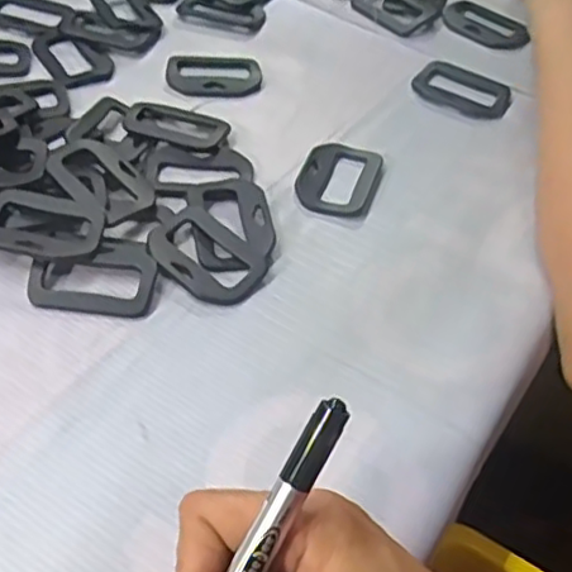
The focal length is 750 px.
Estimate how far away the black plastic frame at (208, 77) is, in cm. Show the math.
Opposite edges: (165, 75), (263, 78)
Real size ≈ 6.3 cm
Size in the image = √((263 − 165)² + (78 − 75)²) = 98 px
Distance from the camera = focal length × real size / size in the image = 750 × 6.3 / 98 = 48.2 cm
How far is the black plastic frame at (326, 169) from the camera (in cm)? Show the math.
Opposite edges: (295, 181), (380, 181)
Real size ≈ 4.9 cm
Size in the image = 380 − 295 = 85 px
Distance from the camera = focal length × real size / size in the image = 750 × 4.9 / 85 = 43.2 cm
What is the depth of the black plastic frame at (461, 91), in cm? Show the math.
Opposite edges: (417, 74), (507, 109)
Real size ≈ 6.4 cm
Size in the image = √((507 − 417)² + (109 − 74)²) = 97 px
Distance from the camera = focal length × real size / size in the image = 750 × 6.4 / 97 = 49.5 cm
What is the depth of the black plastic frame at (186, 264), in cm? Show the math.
Opposite edges: (163, 222), (252, 293)
Real size ≈ 5.8 cm
Size in the image = √((252 − 163)² + (293 − 222)²) = 114 px
Distance from the camera = focal length × real size / size in the image = 750 × 5.8 / 114 = 38.2 cm
